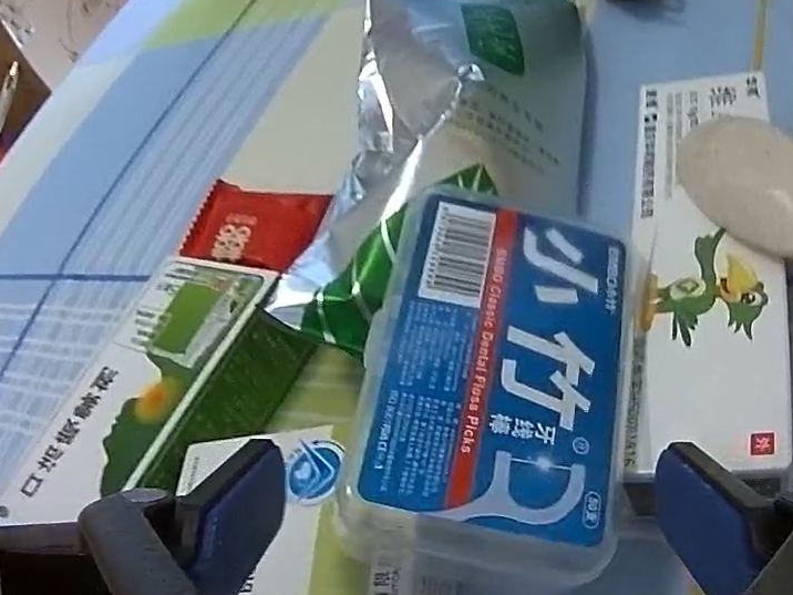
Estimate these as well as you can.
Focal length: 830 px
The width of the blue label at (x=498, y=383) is 48 millimeters.
